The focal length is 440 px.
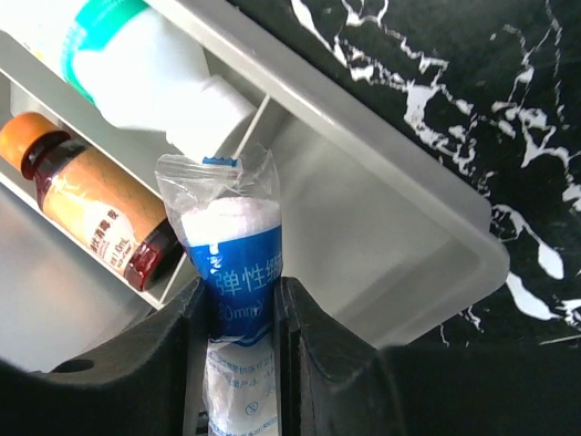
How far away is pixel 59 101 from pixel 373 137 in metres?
0.133

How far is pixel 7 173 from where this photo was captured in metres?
0.218

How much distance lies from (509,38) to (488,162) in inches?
1.49

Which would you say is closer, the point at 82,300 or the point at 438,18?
the point at 438,18

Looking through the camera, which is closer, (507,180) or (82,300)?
(507,180)

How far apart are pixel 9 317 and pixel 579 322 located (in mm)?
237

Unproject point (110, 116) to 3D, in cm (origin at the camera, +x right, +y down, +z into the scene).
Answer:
(-6.3, -3.5, 15.0)

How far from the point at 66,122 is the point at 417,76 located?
135 millimetres

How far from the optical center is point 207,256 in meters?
0.124

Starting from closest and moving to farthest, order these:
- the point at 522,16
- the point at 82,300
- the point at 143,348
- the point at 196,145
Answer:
1. the point at 143,348
2. the point at 522,16
3. the point at 196,145
4. the point at 82,300

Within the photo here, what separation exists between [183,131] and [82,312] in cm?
12.4

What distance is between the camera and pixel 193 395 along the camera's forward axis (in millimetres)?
101

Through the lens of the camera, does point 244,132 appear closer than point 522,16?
No

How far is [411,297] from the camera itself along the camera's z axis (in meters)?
0.168

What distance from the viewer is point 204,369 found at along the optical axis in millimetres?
127

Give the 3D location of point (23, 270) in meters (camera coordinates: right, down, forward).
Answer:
(-0.132, 0.026, 0.206)

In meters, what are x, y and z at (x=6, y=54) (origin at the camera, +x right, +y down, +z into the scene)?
(-0.121, -0.070, 0.180)

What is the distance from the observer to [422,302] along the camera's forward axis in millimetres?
153

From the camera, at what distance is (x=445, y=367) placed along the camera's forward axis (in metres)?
0.033

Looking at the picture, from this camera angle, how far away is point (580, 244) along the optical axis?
0.148 metres

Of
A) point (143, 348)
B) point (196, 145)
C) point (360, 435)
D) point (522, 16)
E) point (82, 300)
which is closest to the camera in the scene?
point (360, 435)

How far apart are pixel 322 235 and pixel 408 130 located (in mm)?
60

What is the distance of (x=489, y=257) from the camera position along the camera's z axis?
125 millimetres
